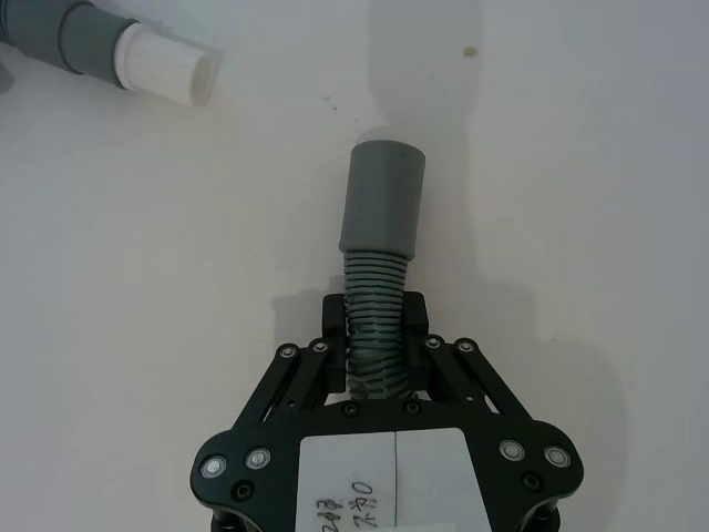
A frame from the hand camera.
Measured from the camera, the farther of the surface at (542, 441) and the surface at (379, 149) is the surface at (379, 149).
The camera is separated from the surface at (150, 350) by 18 cm.
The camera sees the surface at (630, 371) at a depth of 16 cm.
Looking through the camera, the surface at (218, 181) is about 17 cm away.
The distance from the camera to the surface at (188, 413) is 18 cm.
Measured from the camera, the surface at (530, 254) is 16 cm away.
